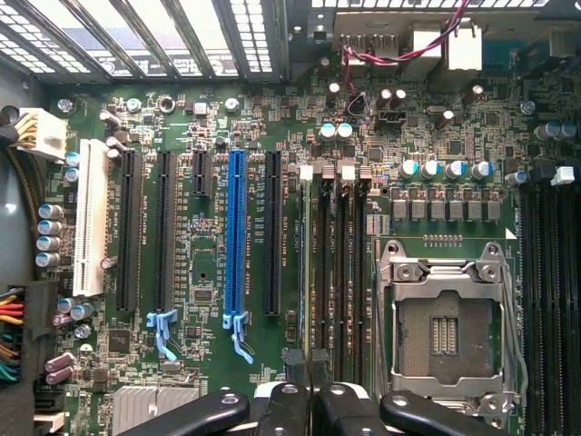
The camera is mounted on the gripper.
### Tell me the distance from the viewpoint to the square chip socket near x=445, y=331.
The square chip socket near x=445, y=331 sits about 0.20 m away.

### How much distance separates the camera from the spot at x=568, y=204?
It's 0.20 m away.

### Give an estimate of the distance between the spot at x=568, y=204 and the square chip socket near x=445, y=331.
Roughly 0.10 m in a straight line.

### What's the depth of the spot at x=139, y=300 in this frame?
About 0.20 m.

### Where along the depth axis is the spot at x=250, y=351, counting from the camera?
About 0.20 m.

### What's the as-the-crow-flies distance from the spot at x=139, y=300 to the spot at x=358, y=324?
roughly 0.12 m

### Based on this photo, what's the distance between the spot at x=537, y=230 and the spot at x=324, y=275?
Somewhere around 0.12 m.

